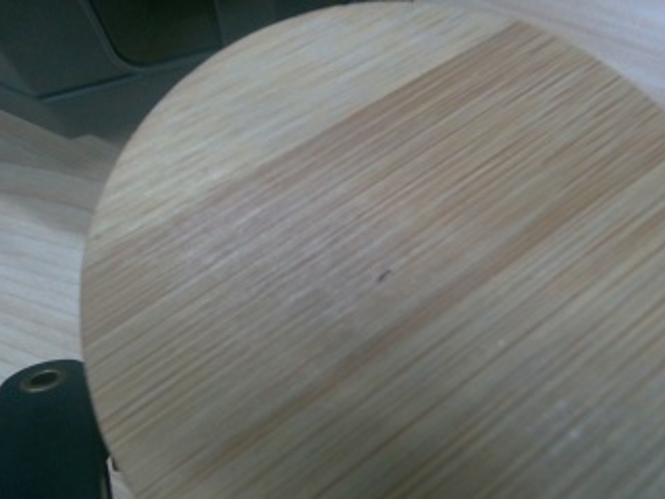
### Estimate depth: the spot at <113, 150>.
19.5 cm

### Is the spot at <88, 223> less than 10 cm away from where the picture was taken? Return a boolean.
false

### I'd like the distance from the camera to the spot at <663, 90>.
20.5 cm

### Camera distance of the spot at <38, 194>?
18.6 cm

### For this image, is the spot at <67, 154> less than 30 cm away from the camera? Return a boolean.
true

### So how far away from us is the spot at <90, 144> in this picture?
19.6 cm

